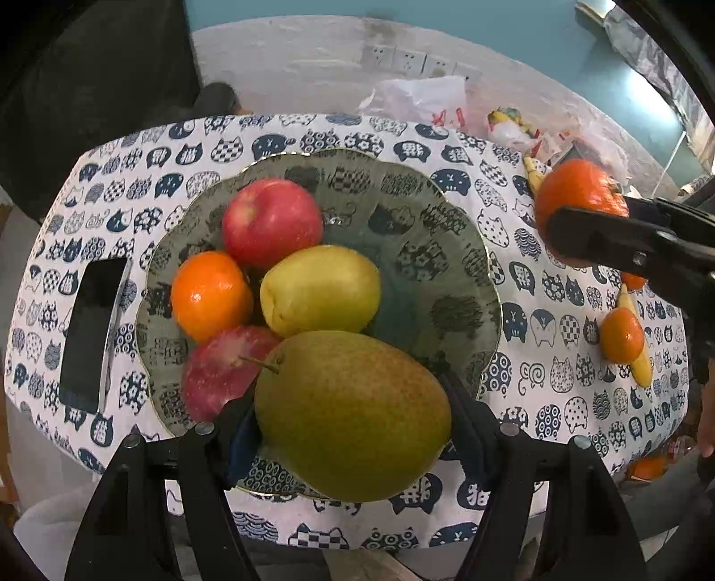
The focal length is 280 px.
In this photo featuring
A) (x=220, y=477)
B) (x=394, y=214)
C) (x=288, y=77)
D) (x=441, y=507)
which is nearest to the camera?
(x=220, y=477)

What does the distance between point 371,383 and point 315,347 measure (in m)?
0.020

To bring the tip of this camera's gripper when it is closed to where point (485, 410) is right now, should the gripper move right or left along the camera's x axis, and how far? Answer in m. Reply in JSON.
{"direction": "right", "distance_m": 0.045}

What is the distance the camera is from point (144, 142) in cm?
23.7

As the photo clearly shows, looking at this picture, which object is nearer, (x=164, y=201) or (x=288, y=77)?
(x=164, y=201)

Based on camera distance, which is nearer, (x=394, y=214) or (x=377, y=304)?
(x=377, y=304)

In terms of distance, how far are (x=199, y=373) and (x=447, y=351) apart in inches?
6.20

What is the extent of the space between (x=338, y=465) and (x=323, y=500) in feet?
0.380

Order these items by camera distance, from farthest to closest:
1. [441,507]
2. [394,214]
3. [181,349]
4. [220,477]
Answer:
[394,214]
[181,349]
[441,507]
[220,477]

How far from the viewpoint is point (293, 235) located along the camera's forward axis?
174 millimetres

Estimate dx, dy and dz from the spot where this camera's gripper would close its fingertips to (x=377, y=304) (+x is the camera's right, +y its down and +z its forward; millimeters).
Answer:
(14, -33, 34)

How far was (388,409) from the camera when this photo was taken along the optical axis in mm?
70

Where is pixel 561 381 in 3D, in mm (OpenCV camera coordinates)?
(193, 75, 196)

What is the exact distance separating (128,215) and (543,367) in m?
0.456

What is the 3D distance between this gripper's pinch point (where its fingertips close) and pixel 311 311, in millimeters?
39

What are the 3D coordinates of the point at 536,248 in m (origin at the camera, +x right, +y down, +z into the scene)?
(0.189, -0.056, 0.238)

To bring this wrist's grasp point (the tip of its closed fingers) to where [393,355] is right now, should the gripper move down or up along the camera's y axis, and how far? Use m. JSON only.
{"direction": "up", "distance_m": 0.018}

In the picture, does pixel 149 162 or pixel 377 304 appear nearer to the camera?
pixel 377 304

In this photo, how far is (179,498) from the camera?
0.416ft

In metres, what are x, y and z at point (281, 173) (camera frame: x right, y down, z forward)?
(-0.062, -0.107, 0.206)

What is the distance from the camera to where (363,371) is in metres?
0.075

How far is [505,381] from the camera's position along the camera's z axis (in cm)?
17.7

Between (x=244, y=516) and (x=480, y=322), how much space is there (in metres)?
0.215

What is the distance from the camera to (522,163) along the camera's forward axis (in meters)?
0.270

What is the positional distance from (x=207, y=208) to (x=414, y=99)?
1.918ft

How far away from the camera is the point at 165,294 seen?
7.15 inches

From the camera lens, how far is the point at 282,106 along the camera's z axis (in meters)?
0.684
